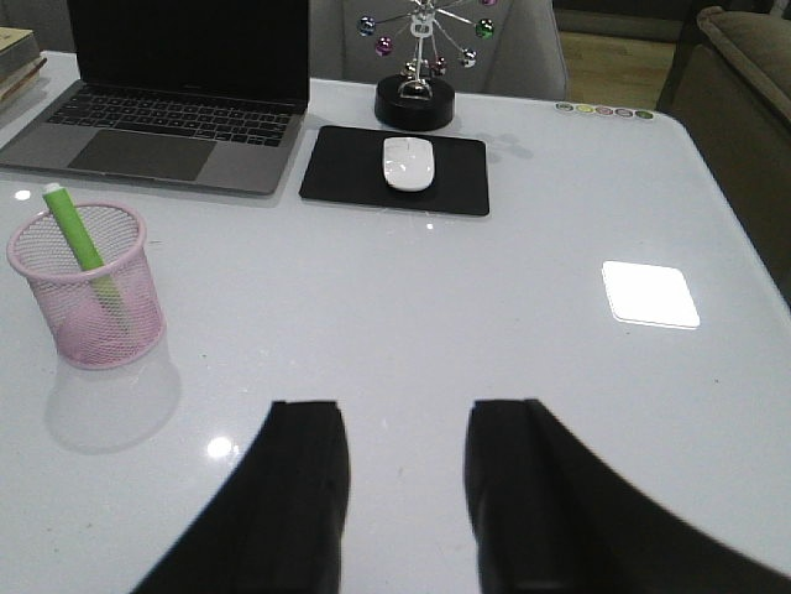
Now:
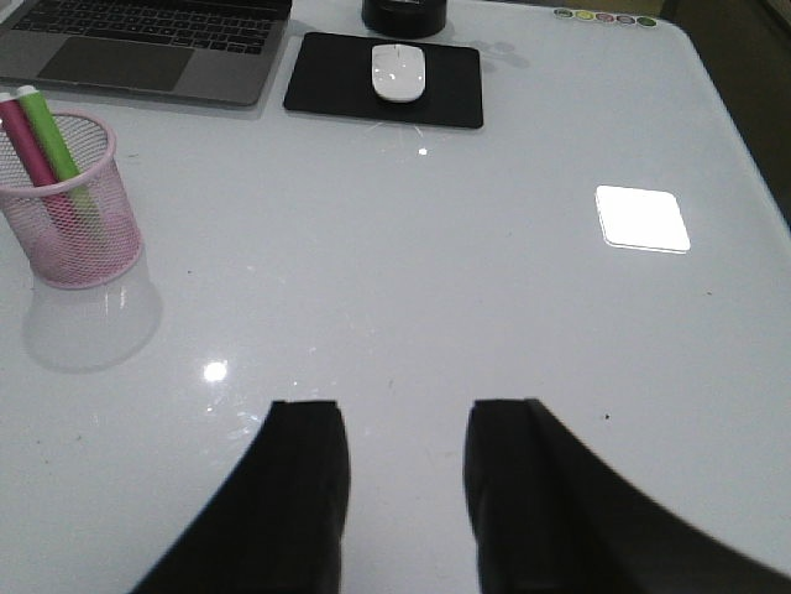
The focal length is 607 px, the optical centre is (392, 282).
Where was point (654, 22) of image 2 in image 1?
[651, 115]
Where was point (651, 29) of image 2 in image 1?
[649, 121]
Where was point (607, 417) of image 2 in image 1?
hidden
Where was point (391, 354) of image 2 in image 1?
[402, 439]
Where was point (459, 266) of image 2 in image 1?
[468, 350]
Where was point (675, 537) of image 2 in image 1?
on the gripper
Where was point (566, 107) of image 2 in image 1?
[569, 195]
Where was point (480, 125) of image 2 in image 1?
[486, 213]
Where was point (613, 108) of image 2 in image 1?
[614, 196]
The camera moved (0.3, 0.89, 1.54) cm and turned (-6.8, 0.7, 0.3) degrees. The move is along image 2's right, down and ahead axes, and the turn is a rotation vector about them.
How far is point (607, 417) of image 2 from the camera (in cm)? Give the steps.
In image 1: hidden, so can't triangulate
Depth ~ 41.9 cm
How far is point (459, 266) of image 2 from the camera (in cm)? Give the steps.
In image 1: (468, 350)
Lens distortion: small
With the camera's turn undone = (468, 350) rotated by (6.8, -0.7, -0.3) degrees = (460, 277)
Shift in y = 277 - 266 = 11 px
Pixels from centre = 277 - 282 = -5 px
Depth = (focal length * move down - pixels from centre * move ahead) / shift = (607 * 0.89 - (-5) * 1.54) / 11 = (540.23 - (-7.7)) / 11 = 547.93 / 11 = 49.8 cm
